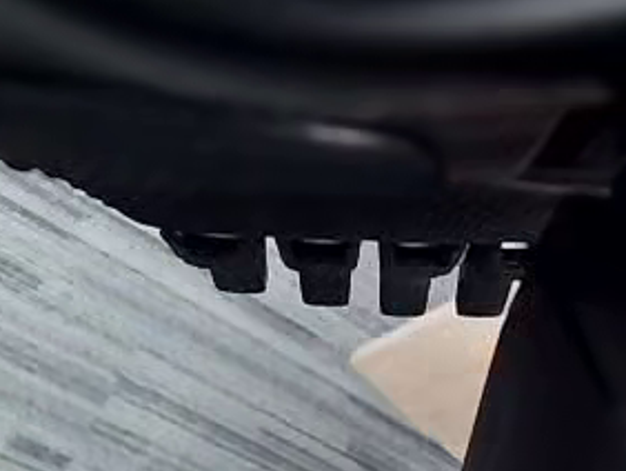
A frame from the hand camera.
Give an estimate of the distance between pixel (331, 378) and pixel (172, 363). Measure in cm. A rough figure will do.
The distance is about 16 cm.
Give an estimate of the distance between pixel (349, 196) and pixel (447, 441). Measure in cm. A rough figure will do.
The distance is about 60 cm.
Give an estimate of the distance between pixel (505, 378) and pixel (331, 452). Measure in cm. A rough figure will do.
The distance is about 61 cm.
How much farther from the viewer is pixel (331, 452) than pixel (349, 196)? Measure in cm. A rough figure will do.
57 cm more distance.
